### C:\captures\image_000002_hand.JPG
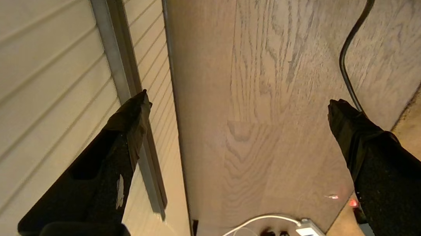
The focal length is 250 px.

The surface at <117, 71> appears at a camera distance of 0.216 m.
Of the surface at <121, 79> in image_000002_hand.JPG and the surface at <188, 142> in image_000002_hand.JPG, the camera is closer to the surface at <121, 79> in image_000002_hand.JPG.
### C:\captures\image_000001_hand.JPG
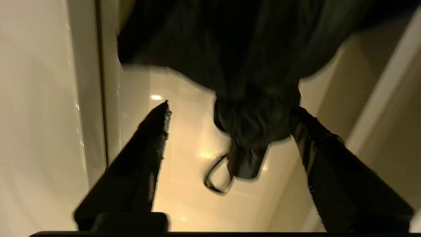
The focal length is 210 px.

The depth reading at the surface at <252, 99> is 0.166 m.
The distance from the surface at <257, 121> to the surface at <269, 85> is 0.030 m.
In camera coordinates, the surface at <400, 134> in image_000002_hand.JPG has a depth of 0.536 m.
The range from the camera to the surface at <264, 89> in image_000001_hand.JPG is 0.160 m.
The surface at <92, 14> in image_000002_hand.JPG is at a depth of 0.181 m.
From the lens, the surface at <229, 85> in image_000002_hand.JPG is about 0.519 m away.
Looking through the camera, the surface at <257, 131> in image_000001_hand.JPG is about 0.174 m away.
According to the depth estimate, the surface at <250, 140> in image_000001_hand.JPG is 0.179 m from the camera.
